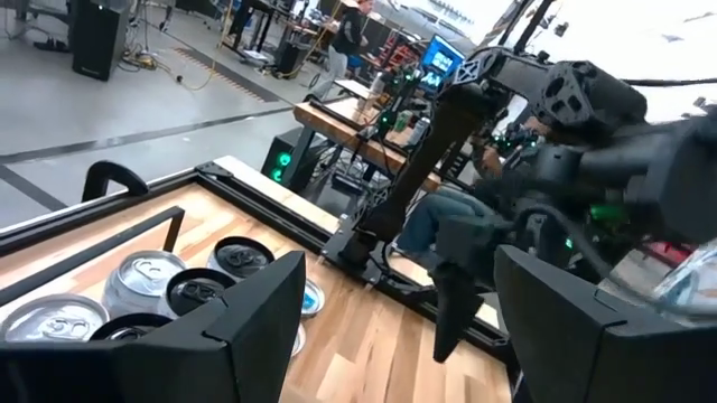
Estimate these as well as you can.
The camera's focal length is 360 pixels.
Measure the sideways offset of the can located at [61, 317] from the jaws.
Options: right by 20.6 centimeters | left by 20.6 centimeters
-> left by 20.6 centimeters
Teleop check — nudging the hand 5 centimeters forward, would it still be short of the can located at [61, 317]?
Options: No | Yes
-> Yes
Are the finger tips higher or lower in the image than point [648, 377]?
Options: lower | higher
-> higher
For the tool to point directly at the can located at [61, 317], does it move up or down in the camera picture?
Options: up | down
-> down
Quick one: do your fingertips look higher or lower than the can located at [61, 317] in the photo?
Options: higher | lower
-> higher
